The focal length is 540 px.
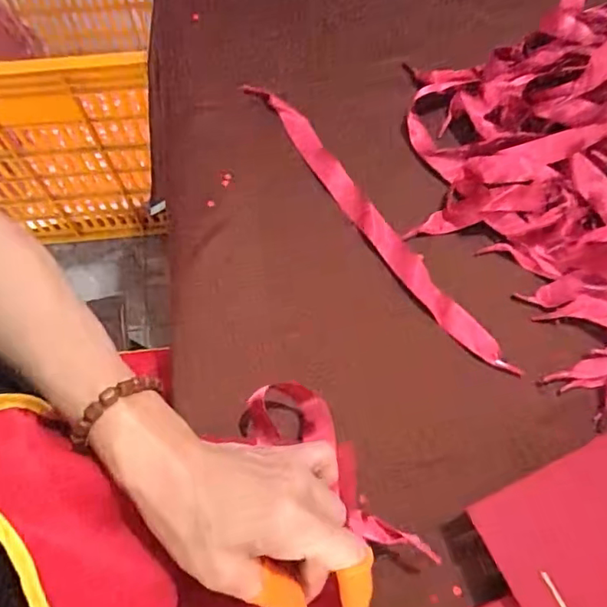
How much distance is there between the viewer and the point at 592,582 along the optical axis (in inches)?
11.95

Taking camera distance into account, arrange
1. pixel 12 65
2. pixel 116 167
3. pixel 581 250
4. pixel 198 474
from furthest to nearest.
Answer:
pixel 116 167 > pixel 12 65 > pixel 581 250 > pixel 198 474

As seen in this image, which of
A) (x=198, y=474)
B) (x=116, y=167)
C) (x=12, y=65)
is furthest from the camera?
(x=116, y=167)

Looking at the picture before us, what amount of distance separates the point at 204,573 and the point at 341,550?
0.063 meters

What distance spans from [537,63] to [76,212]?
2.598 ft

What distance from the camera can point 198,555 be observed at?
0.243 metres

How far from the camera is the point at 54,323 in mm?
286

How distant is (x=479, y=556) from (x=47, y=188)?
2.662ft

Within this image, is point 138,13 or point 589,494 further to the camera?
point 138,13

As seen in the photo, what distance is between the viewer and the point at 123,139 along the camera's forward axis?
2.509ft

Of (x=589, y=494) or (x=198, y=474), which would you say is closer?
(x=198, y=474)

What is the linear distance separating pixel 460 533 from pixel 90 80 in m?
0.638

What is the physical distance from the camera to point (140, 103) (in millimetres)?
714

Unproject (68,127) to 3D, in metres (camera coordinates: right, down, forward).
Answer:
(-0.322, -0.241, 0.734)

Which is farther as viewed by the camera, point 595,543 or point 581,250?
point 581,250

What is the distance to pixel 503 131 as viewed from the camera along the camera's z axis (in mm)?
437

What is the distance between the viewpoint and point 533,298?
0.395 meters

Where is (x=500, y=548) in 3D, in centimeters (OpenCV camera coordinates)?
(11.4, 14.2, 31.1)

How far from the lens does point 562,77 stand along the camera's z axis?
409mm

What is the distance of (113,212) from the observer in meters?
0.946

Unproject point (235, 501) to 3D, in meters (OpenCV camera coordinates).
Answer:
(-0.032, 0.093, 0.251)

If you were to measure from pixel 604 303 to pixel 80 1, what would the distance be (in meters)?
1.115

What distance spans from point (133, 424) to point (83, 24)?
1116 mm
